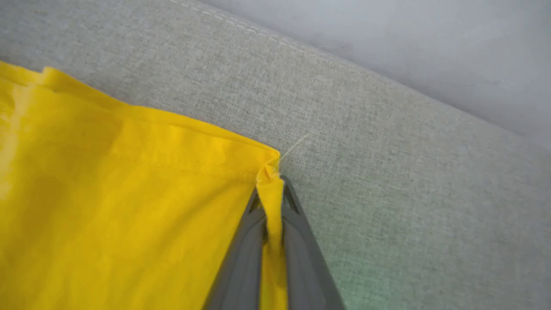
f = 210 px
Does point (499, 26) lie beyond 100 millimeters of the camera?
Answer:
Yes
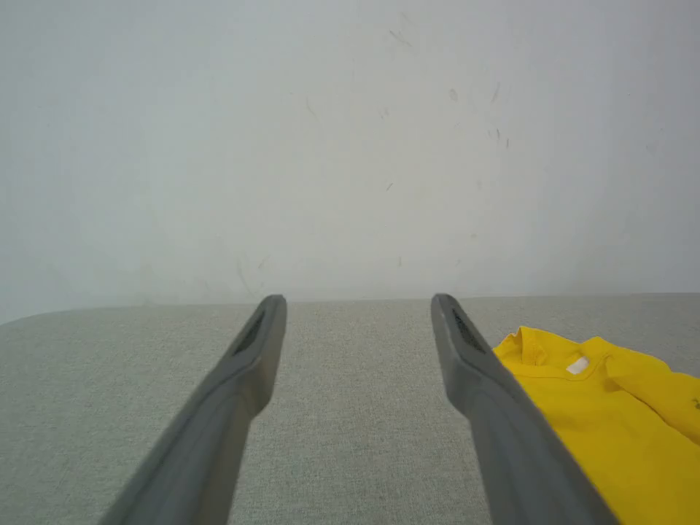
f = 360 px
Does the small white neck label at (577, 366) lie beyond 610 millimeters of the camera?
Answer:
No
